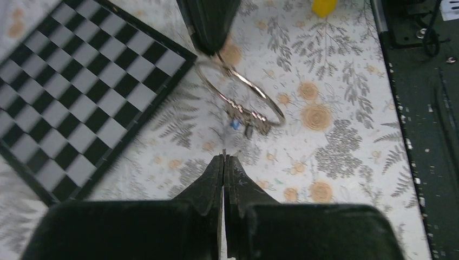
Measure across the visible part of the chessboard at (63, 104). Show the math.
Real size: about 31.4 cm
Edges: (13, 167), (134, 17)
Size in the image = sqrt((134 - 13)^2 + (167 - 17)^2) = 193 px
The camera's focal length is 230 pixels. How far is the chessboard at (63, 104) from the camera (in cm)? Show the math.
Depth = focal length * real size / size in the image = 230 * 31.4 / 193 = 37.4 cm
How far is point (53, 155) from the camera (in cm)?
35.9
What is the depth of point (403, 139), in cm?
31.1
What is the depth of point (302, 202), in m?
0.313
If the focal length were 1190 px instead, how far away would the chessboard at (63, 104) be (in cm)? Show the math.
Depth = focal length * real size / size in the image = 1190 * 31.4 / 193 = 193.6 cm
